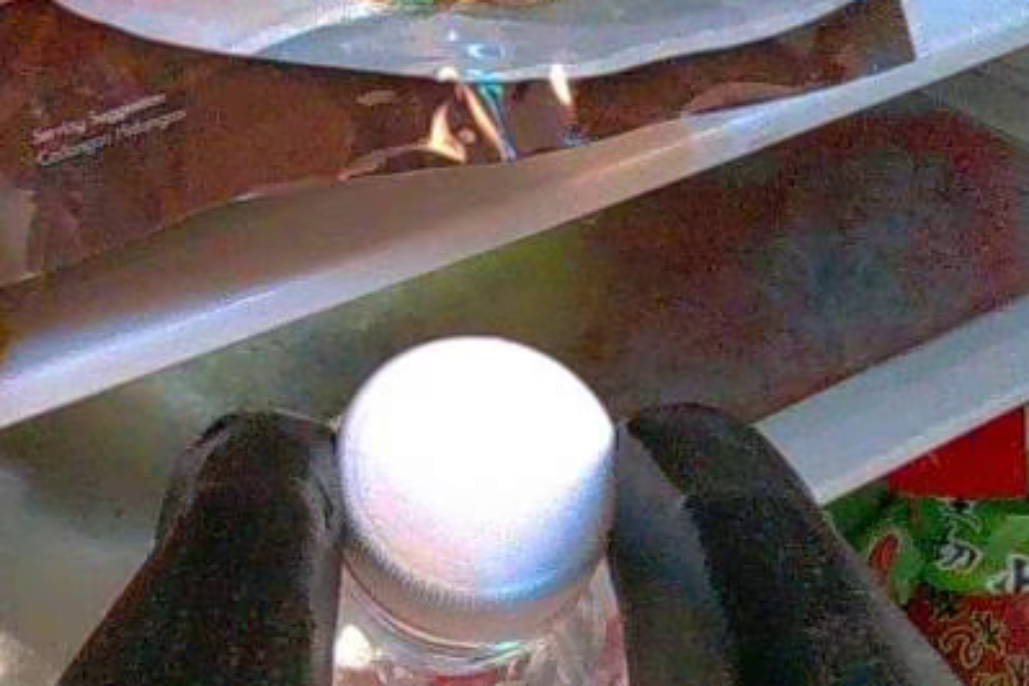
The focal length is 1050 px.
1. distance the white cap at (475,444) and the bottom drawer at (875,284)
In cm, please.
About 35 centimeters
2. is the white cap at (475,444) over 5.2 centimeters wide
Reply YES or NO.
NO
